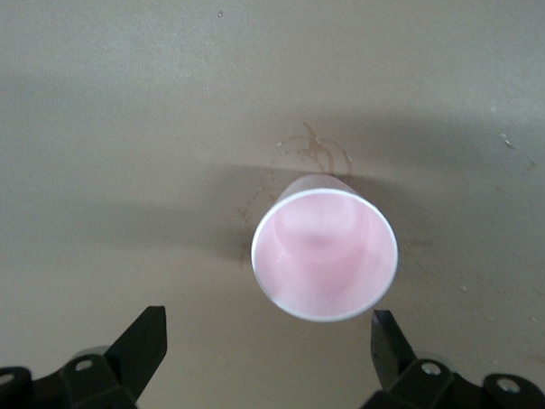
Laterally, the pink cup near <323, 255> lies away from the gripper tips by 3.4 centimetres right.
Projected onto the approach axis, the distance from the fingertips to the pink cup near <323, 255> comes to 10.2 centimetres.
